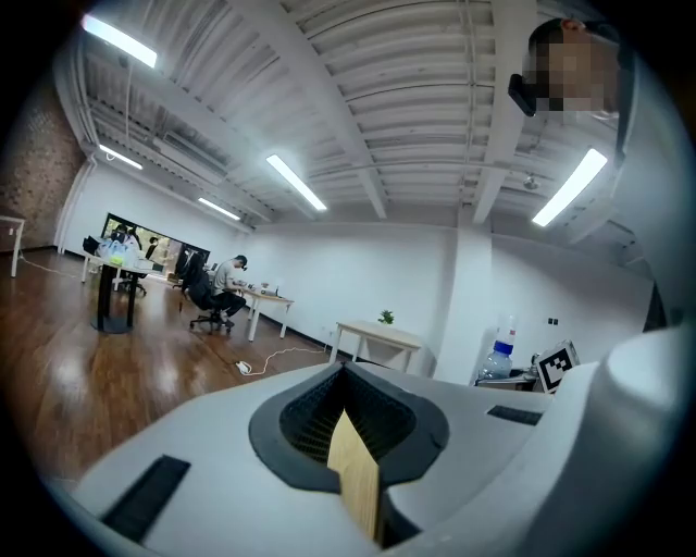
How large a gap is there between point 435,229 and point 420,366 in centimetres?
217.6

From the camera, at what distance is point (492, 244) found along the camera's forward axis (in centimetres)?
202.2

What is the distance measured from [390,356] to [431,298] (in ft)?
3.616

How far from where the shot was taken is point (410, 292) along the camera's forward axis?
8.114 feet

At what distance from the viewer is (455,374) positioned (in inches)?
73.32

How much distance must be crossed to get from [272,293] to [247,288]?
456 millimetres

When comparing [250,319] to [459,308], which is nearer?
[459,308]

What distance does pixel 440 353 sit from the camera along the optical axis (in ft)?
6.540

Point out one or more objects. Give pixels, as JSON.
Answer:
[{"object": "bottle", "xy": [497, 360]}]

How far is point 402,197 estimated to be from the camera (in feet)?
8.255

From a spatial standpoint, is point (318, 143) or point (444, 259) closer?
point (318, 143)

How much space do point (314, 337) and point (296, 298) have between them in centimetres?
90.8

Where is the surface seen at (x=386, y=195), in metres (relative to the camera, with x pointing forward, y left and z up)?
(2.565, -0.664, 1.396)

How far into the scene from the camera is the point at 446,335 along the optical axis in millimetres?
2002

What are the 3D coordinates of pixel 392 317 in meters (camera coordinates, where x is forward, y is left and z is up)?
(2.100, -0.592, -0.510)

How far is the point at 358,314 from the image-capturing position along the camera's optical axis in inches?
108.94

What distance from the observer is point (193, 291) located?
1603mm

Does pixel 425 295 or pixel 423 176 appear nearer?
pixel 423 176
